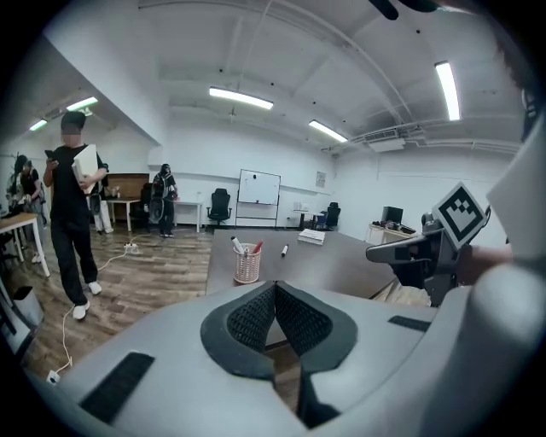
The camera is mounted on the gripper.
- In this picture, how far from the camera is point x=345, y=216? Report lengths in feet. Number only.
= 14.3
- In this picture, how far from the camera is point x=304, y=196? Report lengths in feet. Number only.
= 14.9
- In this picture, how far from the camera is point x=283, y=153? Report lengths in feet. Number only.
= 12.8
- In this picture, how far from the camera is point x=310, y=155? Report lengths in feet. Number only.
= 14.1
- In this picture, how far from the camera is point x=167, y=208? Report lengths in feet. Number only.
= 7.7
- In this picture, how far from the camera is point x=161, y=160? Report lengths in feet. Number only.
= 8.3
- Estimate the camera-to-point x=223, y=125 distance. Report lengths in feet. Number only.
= 10.0
